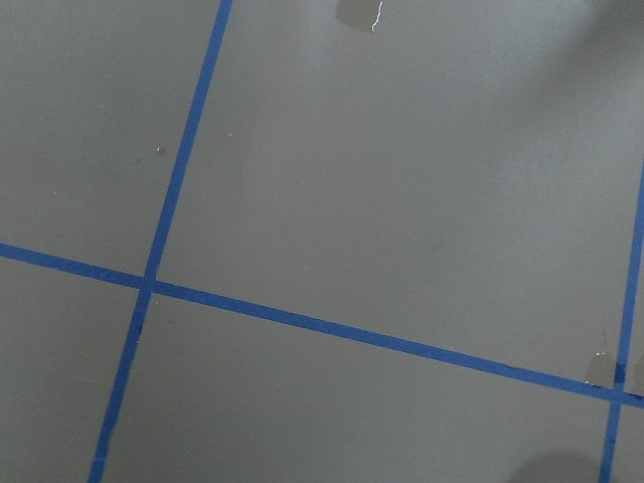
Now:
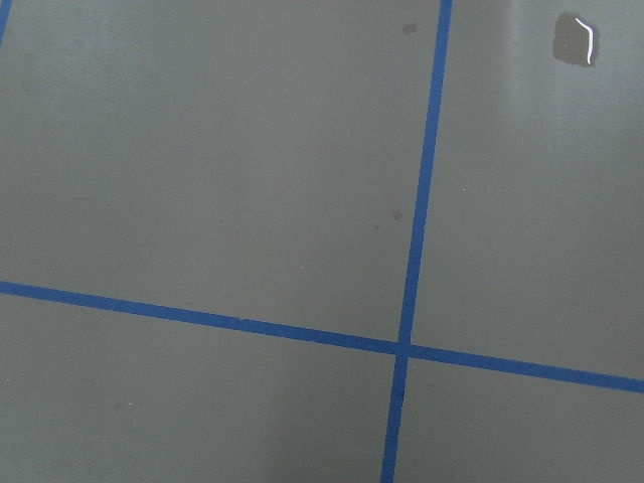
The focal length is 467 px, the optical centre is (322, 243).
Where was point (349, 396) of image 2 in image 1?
[86, 327]
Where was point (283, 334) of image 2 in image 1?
[25, 259]
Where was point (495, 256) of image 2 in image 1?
[252, 202]
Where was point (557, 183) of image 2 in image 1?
[322, 139]
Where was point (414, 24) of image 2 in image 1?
out of view
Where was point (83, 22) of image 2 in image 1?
out of view
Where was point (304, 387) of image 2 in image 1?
[39, 314]
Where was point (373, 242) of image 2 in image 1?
[133, 175]
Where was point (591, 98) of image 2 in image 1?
[365, 62]
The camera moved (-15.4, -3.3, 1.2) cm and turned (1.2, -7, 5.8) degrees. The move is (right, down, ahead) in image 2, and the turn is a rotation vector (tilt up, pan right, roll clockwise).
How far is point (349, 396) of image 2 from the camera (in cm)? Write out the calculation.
In image 1: (86, 327)
Lens distortion: small
Without the rotation = (86, 327) rotated by (-1.2, 7, -5.8) degrees = (162, 352)
Shift in x = 162 - 349 = -187 px
Pixels from centre = 162 - 322 = -160 px
Depth = (focal length * move right - pixels from centre * move ahead) / shift = (467 * (-15.4) - (-160) * 1.2) / (-187) = (-7191.8 - (-192)) / (-187) = -6999.8 / (-187) = 37.4 cm
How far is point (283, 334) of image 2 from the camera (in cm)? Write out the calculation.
In image 1: (25, 259)
Lens distortion: small
Without the rotation = (25, 259) rotated by (-1.2, 7, -5.8) degrees = (103, 293)
Shift in x = 103 - 283 = -180 px
Pixels from centre = 103 - 322 = -219 px
Depth = (focal length * move right - pixels from centre * move ahead) / shift = (467 * (-15.4) - (-219) * 1.2) / (-180) = (-7191.8 - (-262.8)) / (-180) = -6929 / (-180) = 38.5 cm
